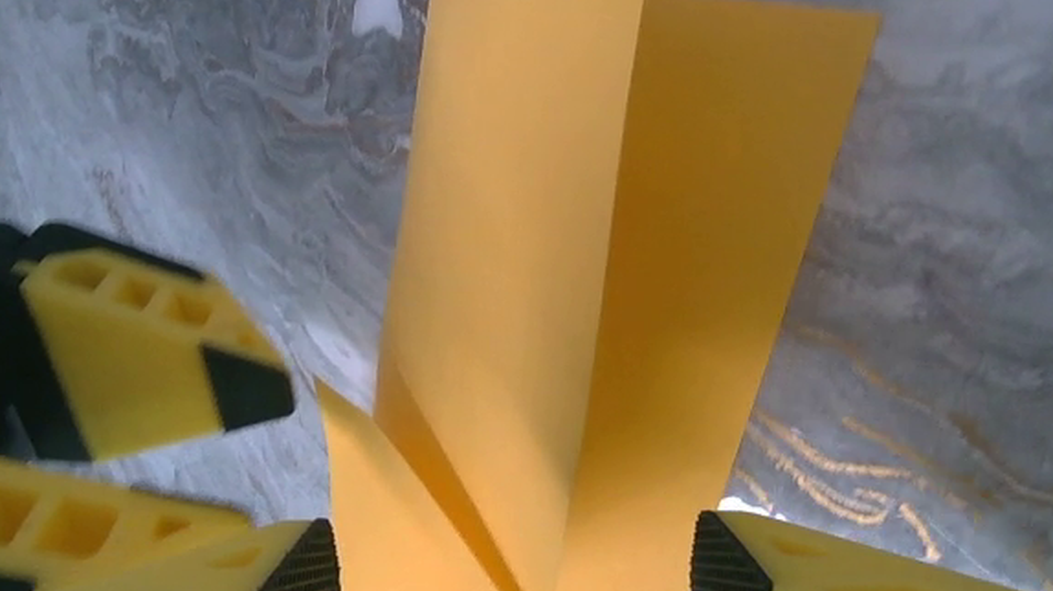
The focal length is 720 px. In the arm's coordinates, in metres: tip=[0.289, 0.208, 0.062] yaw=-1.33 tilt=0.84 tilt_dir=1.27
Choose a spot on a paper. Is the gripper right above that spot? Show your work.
Paper: pixel (624, 147)
Where the gripper would land: (698, 465)
Error right in the image ≈ -0.011 m
Error up in the image ≈ 0.057 m
Image right, in the arm's axes = (cos(yaw), sin(yaw)) = (cos(-1.33), sin(-1.33)) = (0.238, -0.971)
Image up, in the arm's axes = (-sin(yaw), cos(yaw)) = (0.971, 0.238)
Move = error right × image right + error up × image up = -0.011 × (0.238, -0.971) + 0.057 × (0.971, 0.238) = (0.053, 0.024) m
Target = tip + move = (0.289, 0.208) + (0.053, 0.024) = (0.342, 0.232) m
Length of the move = √(0.053² + 0.024²) = 0.058 m
Lined up (within 0.02 m)? 0.058 ≥ 0.02, so no
